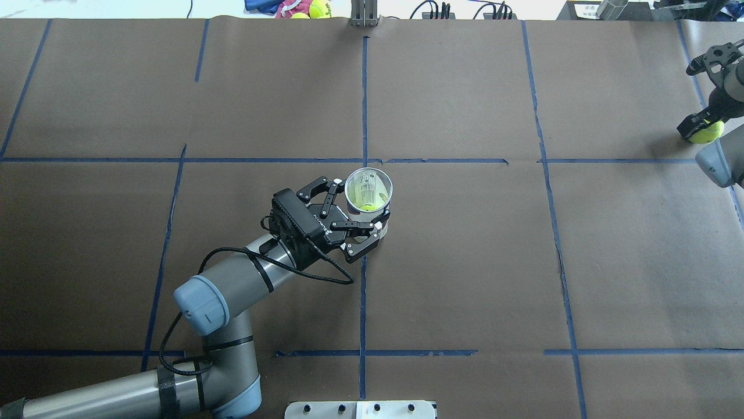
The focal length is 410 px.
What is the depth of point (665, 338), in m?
0.769
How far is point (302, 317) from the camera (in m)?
0.778
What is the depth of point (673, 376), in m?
0.745
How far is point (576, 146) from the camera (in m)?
0.914
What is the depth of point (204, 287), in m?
0.520
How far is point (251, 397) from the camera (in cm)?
60.8
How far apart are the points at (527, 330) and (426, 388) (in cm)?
22.0
